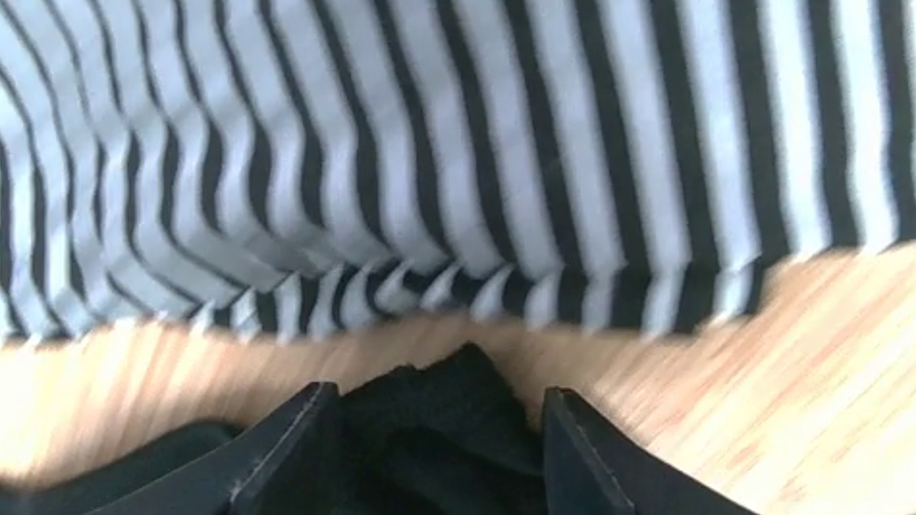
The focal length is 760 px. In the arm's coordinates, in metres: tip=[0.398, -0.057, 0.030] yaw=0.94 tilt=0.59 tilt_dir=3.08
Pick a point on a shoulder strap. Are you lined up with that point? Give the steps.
Shoulder strap: at (419, 434)
Going straight down, the gripper lands at: (450, 387)
Gap right in the picture ≈ -0.006 m
Gap up in the picture ≈ -0.012 m
Picture right, in the arm's axes = (cos(yaw), sin(yaw)) = (cos(0.94), sin(0.94)) = (0.590, 0.808)
Picture up, in the arm's axes = (-sin(yaw), cos(yaw)) = (-0.808, 0.590)
Move = gap right × picture right + gap up × picture up = -0.006 × (0.590, 0.808) + (-0.012) × (-0.808, 0.590) = (0.006, -0.012) m
Goal = tip + move = (0.398, -0.057) + (0.006, -0.012) = (0.404, -0.069) m
Length of the move = √(0.006² + (-0.012)²) = 0.013 m
Lined up (within 0.02 m)? 0.013 < 0.02, so yes
